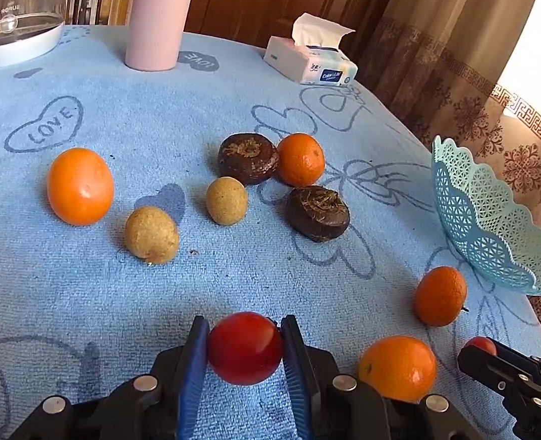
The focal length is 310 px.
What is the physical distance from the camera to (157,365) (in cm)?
8.1

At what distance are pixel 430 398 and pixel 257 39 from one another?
135.0 cm

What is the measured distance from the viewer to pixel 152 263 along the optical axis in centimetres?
14.1

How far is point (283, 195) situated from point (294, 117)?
0.132 meters

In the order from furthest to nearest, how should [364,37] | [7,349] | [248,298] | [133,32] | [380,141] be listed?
[364,37]
[380,141]
[133,32]
[248,298]
[7,349]

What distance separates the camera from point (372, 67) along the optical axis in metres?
0.974

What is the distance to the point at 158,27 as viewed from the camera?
0.881ft

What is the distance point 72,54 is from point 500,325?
1.779 ft

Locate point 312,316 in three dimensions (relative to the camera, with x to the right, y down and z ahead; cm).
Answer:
(2.2, 5.0, 15.5)

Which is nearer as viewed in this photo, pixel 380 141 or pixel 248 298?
pixel 248 298

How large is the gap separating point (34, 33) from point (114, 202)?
299 mm

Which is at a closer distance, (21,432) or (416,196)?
(21,432)

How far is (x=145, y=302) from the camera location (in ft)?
0.417

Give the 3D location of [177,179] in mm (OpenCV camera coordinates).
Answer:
(-59, -27, 192)

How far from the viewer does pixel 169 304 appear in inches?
5.15

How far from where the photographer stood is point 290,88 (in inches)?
14.93

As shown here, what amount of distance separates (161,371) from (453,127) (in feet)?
3.487

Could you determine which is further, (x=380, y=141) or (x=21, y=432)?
(x=380, y=141)

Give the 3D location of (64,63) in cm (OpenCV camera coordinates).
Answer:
(-22.6, -18.4, 25.9)

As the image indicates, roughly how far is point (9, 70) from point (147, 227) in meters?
0.303

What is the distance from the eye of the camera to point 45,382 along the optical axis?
0.273ft

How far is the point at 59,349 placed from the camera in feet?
0.313

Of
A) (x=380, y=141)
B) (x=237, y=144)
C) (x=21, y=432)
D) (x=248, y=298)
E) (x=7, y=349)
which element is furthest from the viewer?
(x=380, y=141)
